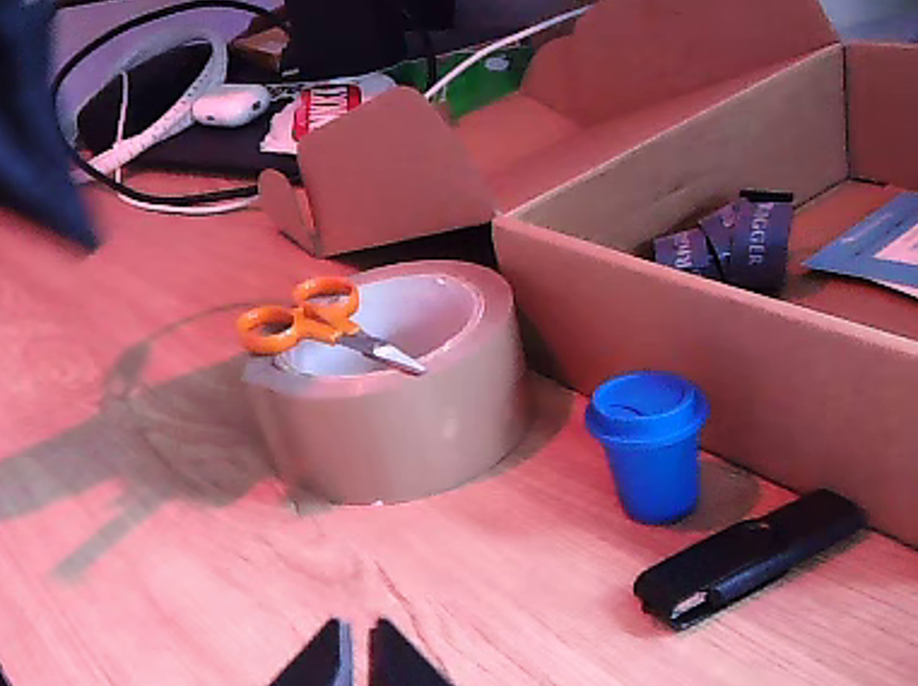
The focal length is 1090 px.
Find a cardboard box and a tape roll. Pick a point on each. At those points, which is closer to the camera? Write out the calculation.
Cardboard box: at (808, 273), depth ≈ 46.2 cm
Tape roll: at (386, 420), depth ≈ 38.5 cm
Comparison: 38.5 < 46.2
Closer to the camera: tape roll
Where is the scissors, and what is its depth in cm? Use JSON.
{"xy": [324, 318], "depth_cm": 42.8}
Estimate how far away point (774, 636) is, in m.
0.31
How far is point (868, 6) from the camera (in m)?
0.63
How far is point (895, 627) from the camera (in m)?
0.30
